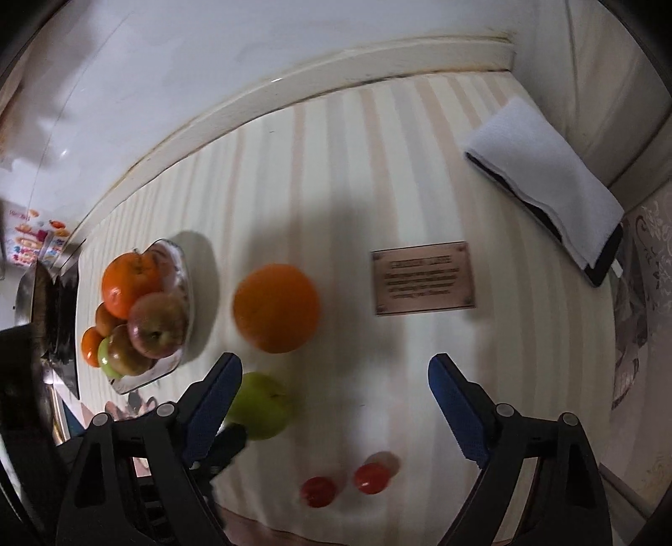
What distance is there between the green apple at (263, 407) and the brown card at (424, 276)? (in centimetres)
14.7 centimetres
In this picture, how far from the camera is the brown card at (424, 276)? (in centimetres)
18.0 centimetres
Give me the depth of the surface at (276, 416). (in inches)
6.4 inches
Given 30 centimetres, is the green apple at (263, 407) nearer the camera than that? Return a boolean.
true
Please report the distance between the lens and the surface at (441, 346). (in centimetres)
16.8 centimetres
